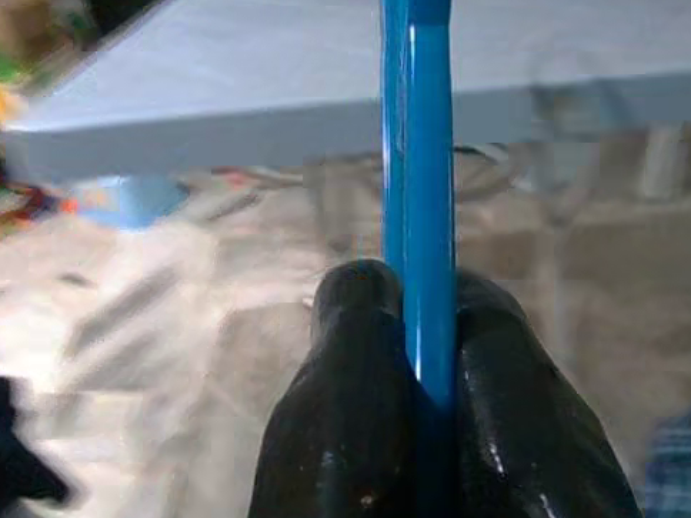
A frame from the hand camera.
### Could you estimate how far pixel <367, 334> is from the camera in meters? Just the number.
0.070

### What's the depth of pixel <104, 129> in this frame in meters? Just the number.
0.385

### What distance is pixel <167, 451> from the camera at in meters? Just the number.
1.047

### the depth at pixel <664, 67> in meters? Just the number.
0.372

